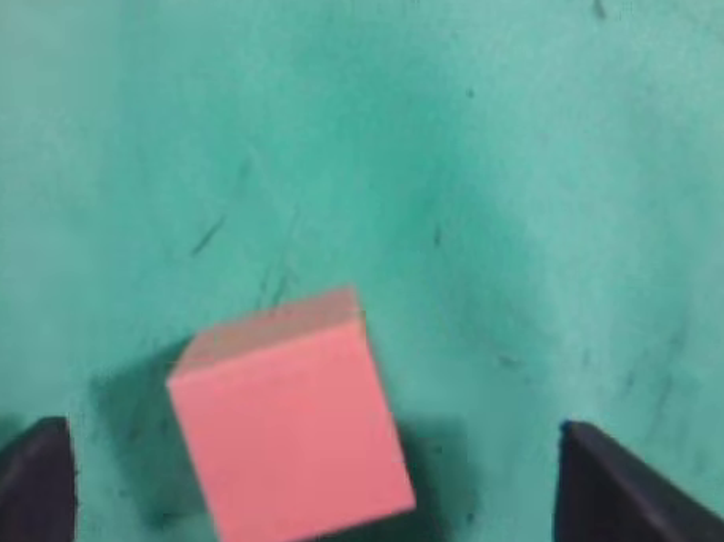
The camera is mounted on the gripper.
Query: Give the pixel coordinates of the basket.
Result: not in frame
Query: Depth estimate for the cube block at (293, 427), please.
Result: about 11.3 cm
